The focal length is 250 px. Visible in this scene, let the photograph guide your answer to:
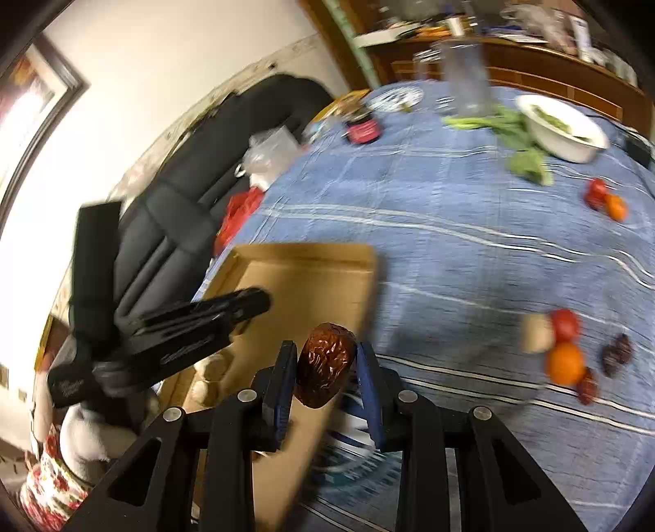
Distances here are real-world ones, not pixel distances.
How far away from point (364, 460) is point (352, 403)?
0.05 meters

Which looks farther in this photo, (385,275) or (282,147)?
(282,147)

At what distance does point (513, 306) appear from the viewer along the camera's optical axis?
0.551 ft

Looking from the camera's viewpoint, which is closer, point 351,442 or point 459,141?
point 351,442

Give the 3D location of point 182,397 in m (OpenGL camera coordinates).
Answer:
(-0.181, -0.149, -0.263)

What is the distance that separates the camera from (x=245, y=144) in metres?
0.96

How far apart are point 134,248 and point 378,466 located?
1165 mm

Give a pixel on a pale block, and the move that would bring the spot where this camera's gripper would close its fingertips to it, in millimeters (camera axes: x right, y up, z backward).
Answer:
(536,337), offset (155, -4, -3)

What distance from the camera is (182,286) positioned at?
995mm

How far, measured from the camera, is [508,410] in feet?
0.43

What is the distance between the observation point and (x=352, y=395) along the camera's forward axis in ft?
0.64

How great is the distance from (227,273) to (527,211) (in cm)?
37.7

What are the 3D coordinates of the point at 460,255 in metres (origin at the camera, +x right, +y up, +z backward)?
(0.131, 0.026, -0.216)

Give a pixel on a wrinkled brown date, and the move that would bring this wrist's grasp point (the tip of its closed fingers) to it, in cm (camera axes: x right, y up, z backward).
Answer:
(325, 364), offset (0.0, -0.1, 2.0)

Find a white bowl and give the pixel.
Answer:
(561, 127)

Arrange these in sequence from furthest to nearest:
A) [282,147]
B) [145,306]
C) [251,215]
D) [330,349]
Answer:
1. [145,306]
2. [282,147]
3. [251,215]
4. [330,349]

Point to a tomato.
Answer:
(565, 324)

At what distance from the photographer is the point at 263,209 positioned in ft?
1.30

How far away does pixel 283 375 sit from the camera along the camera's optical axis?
8.9 centimetres

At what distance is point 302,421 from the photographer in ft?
0.65

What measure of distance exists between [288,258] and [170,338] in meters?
0.20
